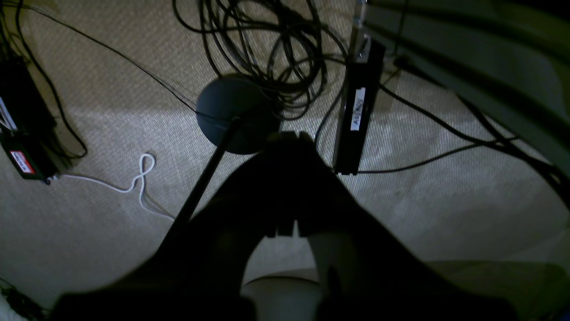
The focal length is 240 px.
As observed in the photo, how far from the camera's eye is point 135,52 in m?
0.27

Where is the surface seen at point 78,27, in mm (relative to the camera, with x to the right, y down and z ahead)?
(-232, -149, 260)

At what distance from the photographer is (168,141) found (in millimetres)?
324

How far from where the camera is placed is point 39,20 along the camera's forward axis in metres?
0.26

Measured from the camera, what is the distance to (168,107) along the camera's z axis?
0.982ft

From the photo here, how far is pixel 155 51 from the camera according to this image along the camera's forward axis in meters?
0.27

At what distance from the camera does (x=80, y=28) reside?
10.29 inches

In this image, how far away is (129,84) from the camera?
0.942 ft

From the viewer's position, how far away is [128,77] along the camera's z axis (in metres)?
0.28

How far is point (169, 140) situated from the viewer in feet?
1.06
